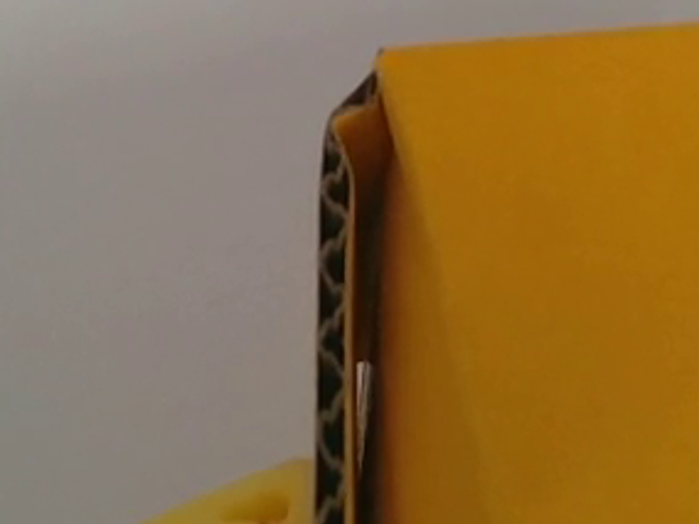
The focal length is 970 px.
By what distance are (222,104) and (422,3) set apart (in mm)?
56

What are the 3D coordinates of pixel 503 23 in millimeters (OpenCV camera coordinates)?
(37, -58, 230)

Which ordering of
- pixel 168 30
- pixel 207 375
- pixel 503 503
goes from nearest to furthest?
pixel 503 503, pixel 207 375, pixel 168 30

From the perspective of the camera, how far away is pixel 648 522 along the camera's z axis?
0.064 metres

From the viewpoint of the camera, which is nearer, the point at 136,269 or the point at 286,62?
the point at 136,269

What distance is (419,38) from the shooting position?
0.225 meters

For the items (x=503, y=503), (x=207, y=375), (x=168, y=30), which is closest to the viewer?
(x=503, y=503)

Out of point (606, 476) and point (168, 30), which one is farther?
point (168, 30)

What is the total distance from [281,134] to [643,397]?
151mm

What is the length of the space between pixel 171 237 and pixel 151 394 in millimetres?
32

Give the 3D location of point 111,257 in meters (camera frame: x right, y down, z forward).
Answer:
(-0.048, -0.001, 0.196)

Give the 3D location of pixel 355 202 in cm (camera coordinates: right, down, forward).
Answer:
(0.1, -0.6, 9.0)

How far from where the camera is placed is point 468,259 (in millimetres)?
76

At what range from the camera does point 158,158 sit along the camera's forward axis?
0.205m

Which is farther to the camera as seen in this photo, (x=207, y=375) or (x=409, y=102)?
(x=207, y=375)

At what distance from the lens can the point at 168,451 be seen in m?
0.185

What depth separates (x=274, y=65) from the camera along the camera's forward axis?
21.7cm

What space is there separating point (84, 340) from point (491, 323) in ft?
0.434

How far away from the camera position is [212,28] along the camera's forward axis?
219mm

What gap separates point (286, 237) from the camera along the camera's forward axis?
0.203 meters

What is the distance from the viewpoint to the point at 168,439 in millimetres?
185
